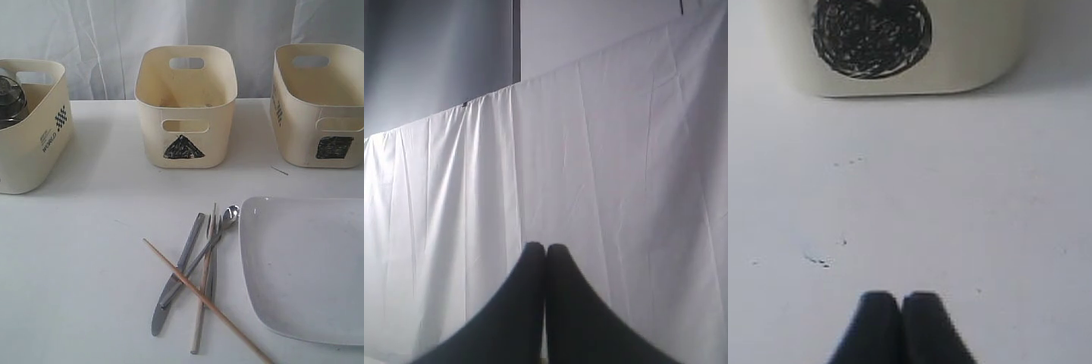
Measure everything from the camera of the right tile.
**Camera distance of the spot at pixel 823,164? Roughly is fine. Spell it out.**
three hundred eighty-nine millimetres

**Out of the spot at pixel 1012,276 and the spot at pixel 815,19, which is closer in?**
the spot at pixel 1012,276

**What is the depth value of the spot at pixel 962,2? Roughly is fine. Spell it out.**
three hundred seventy-four millimetres

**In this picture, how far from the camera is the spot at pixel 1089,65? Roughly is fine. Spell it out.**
four hundred thirty-six millimetres

